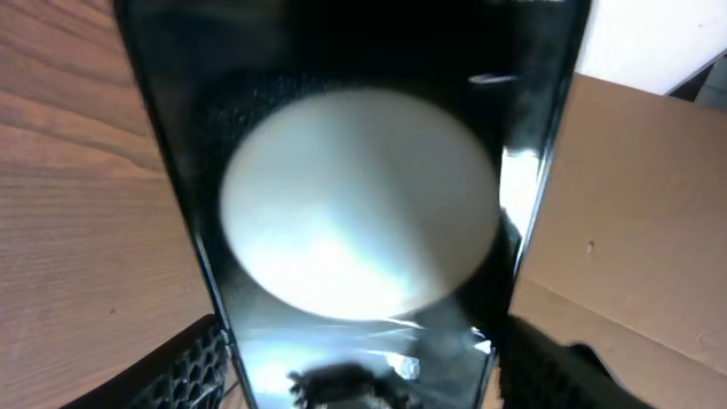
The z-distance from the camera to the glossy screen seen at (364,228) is 8.2 centimetres.
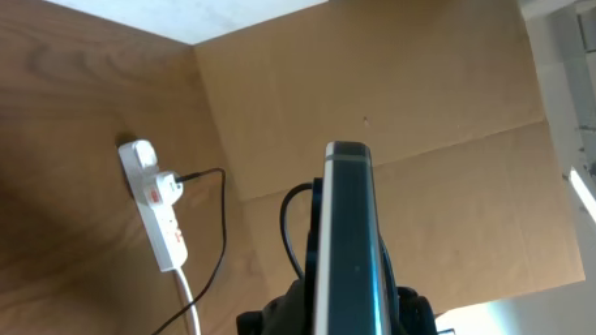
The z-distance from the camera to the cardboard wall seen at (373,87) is 98.4 centimetres.
